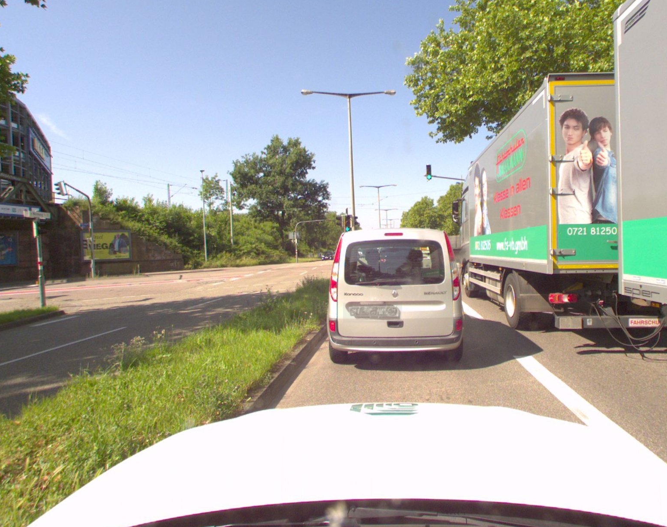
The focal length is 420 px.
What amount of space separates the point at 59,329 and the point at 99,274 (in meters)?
33.6

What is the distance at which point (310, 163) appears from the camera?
2900 inches

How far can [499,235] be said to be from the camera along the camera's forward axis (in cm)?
794

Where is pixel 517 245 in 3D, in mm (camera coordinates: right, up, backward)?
(3137, 302, -6755)

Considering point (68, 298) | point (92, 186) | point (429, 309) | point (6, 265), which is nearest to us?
point (429, 309)

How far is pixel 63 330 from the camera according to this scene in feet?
34.8

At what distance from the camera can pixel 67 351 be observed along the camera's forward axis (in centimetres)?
793

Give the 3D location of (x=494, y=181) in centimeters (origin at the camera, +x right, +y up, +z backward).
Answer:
(332, 166, -818)

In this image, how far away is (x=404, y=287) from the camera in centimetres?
503

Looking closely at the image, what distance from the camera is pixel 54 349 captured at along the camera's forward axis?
8.20 metres

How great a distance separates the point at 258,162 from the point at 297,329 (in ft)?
226

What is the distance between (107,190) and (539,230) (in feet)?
156

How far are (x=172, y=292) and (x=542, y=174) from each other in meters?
18.6

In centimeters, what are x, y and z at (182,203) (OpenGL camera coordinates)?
(-1940, 790, -5709)

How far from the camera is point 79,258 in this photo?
40395 mm

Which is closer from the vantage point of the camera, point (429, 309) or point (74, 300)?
point (429, 309)

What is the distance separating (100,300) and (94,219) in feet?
84.7

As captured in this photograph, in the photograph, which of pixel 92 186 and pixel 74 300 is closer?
pixel 74 300

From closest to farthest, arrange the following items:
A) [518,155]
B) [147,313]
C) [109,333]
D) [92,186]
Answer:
[518,155]
[109,333]
[147,313]
[92,186]

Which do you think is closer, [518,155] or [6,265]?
[518,155]

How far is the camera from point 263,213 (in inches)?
2897

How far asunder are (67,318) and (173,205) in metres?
46.1

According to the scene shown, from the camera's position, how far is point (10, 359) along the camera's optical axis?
765 centimetres
